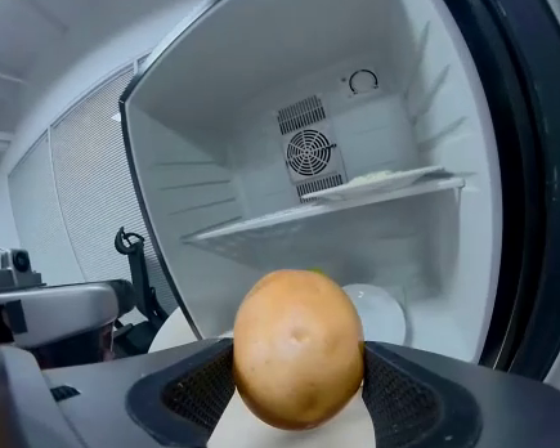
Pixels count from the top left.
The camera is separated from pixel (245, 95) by 323 millimeters.
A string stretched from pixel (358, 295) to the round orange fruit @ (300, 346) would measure 229 millimeters.
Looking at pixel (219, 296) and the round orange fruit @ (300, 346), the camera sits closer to the round orange fruit @ (300, 346).
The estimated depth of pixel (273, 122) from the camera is 356 millimeters.
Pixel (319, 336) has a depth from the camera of 65 millimeters.
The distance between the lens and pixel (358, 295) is 256 millimeters.
